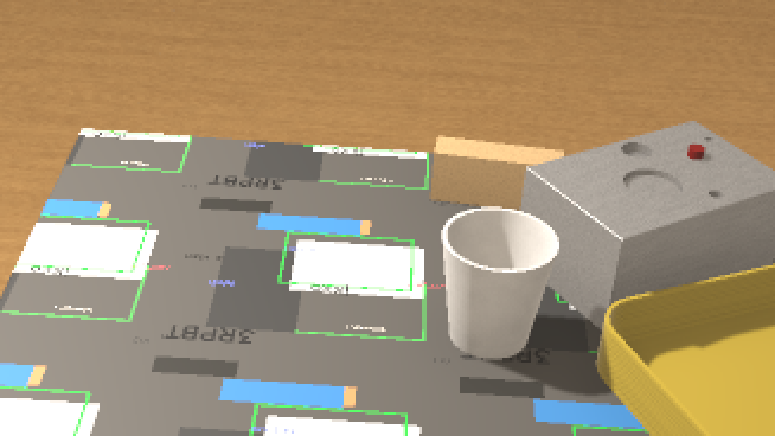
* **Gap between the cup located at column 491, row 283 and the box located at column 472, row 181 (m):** 0.134
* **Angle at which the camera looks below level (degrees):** 32
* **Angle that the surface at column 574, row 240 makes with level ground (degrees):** 90
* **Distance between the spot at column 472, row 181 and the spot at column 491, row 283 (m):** 0.213
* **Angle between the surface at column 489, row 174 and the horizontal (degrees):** 90
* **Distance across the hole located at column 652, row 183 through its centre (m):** 0.042
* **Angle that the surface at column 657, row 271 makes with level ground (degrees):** 90
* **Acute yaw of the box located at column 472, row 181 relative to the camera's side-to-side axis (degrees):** 8
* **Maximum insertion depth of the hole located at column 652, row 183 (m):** 0.005
